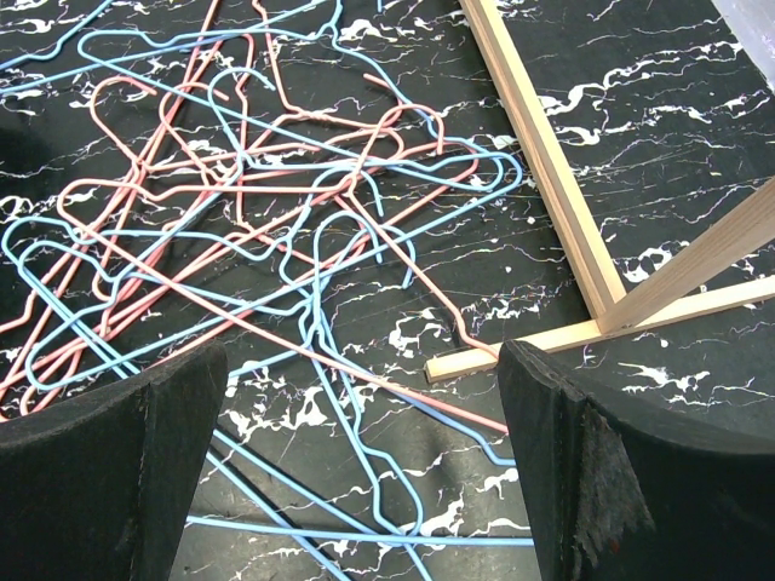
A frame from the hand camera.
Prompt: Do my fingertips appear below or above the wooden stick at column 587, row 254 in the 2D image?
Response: below

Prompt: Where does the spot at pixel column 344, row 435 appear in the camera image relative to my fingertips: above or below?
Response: below

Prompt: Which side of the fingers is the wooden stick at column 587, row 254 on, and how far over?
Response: 0.153 m to the right

